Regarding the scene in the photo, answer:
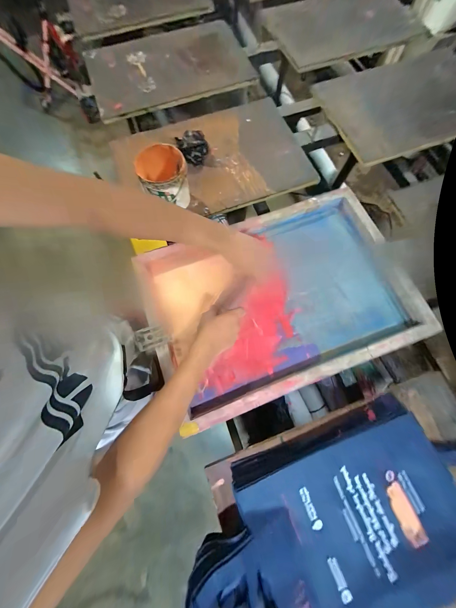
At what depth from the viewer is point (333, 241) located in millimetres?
603

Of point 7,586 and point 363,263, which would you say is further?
point 363,263

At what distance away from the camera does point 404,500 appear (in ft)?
1.368

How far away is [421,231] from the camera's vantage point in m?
0.683

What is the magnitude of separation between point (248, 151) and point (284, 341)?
2.113 feet

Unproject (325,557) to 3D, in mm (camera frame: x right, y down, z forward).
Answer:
(193, 500, 411)

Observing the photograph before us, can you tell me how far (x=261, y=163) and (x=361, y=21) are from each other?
1100 mm

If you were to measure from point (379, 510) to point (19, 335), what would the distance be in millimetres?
680

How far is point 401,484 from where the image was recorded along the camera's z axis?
0.427 m

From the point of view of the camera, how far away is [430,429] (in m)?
0.485

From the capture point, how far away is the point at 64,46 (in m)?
1.596

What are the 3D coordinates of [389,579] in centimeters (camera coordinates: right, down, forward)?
(29.7, 50.8, 38.4)

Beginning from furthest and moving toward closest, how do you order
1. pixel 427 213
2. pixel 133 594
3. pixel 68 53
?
pixel 68 53, pixel 133 594, pixel 427 213

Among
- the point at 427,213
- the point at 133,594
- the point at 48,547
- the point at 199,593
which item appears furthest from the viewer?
the point at 133,594

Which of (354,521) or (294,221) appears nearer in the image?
(354,521)

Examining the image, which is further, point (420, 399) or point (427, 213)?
point (427, 213)

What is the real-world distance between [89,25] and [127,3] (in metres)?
0.263

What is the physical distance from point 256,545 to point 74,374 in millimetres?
458

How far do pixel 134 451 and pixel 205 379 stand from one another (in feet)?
0.708

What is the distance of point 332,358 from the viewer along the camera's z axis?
495 millimetres

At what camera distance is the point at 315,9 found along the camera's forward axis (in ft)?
3.431

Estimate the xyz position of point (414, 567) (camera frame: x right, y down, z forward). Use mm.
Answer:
(348, 492, 389)

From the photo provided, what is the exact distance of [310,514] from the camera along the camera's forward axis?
42.1 cm
